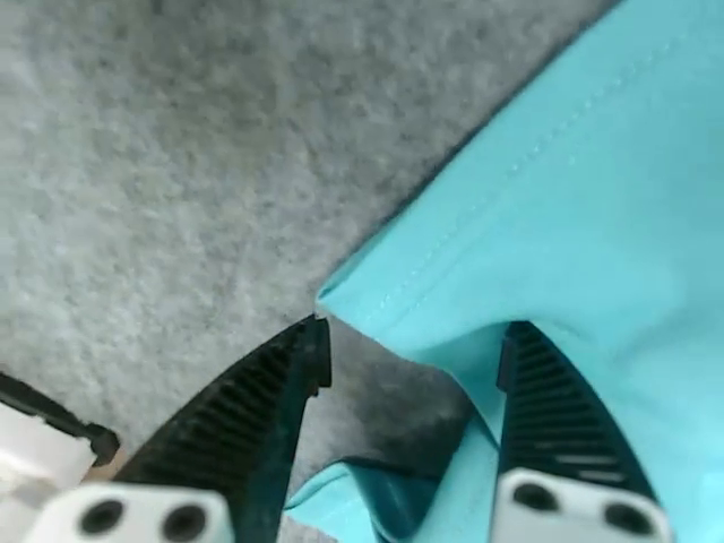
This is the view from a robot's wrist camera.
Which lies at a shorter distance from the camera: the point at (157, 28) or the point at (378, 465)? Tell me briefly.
It's the point at (157, 28).

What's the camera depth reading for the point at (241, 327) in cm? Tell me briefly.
Roughly 13.7 cm from the viewpoint.

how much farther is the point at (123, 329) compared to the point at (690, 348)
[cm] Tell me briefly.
Approximately 3.2 cm.

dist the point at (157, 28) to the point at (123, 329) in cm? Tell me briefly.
About 8.2 cm, straight-line.

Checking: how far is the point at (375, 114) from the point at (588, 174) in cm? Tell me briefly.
Around 4.3 cm, point to point.

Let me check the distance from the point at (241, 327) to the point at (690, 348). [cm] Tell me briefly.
It's about 10.7 cm.

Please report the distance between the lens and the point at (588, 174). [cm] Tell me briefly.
Roughly 10.0 cm.

